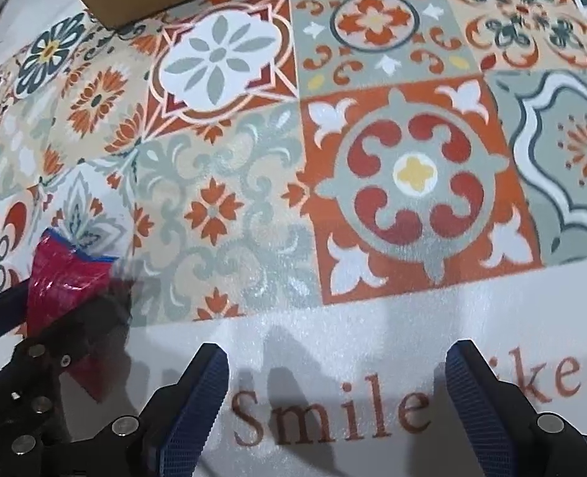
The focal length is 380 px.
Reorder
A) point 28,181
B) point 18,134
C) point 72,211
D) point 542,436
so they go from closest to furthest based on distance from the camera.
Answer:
point 542,436 → point 72,211 → point 28,181 → point 18,134

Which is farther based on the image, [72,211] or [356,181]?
[72,211]

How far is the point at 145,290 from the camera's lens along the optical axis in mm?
173

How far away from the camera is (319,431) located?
13.7 cm

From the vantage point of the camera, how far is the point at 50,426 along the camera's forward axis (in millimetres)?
86

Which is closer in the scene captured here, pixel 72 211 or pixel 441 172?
pixel 441 172

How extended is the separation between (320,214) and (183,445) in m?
0.108

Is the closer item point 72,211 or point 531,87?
point 531,87

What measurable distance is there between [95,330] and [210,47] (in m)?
0.170

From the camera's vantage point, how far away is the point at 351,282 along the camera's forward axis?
0.494 ft

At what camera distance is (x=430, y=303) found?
0.461 ft

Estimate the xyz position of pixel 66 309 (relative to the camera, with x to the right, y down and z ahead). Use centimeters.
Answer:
(-9.9, 3.0, 14.3)

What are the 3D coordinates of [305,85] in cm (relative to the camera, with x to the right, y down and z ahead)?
(0.5, -7.7, 18.3)

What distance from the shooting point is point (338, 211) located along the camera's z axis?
16.0 centimetres

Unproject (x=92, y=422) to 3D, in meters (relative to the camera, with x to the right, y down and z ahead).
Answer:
(-0.107, 0.093, 0.163)

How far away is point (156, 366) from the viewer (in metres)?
0.162

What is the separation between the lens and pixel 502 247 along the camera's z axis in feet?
0.454

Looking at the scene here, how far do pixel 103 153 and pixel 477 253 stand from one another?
0.680 ft

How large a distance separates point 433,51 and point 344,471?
200 mm

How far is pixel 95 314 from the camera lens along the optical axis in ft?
0.476

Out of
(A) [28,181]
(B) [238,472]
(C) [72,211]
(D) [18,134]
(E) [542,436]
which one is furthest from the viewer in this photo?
(D) [18,134]

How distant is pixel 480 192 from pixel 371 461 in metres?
0.119

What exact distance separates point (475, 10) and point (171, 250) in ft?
0.693
